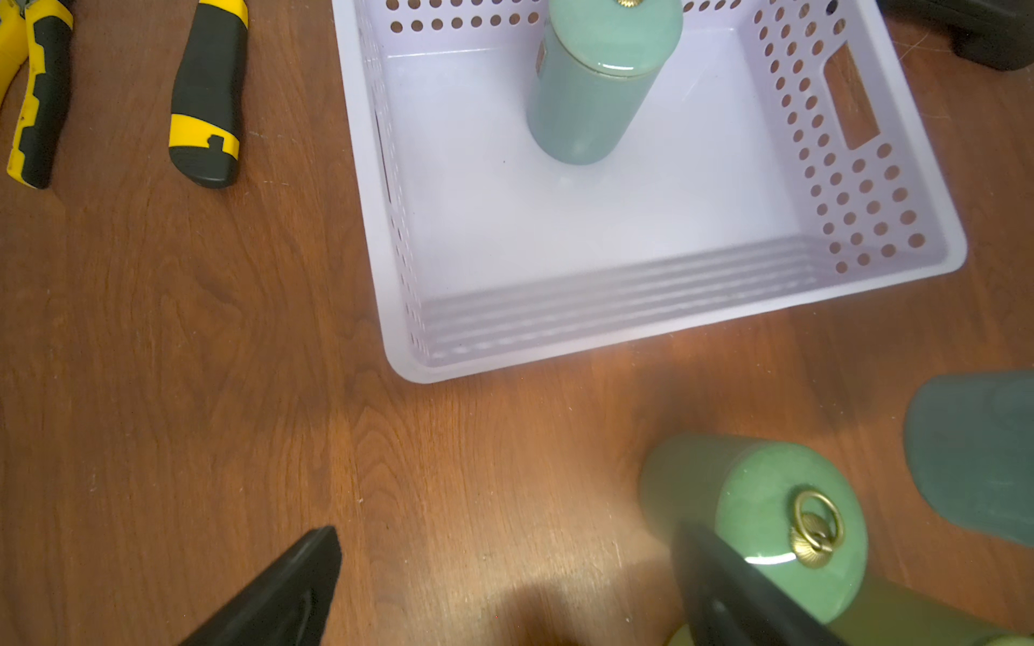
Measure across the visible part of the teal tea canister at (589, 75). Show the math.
Real span ≈ 7.2 cm
Opposite edges: (536, 66), (650, 86)
Span in the image = √((650 - 536)² + (86 - 66)²) = 116 px
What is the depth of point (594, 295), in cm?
26.8
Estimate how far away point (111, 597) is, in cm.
20.7
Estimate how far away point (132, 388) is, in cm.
22.6
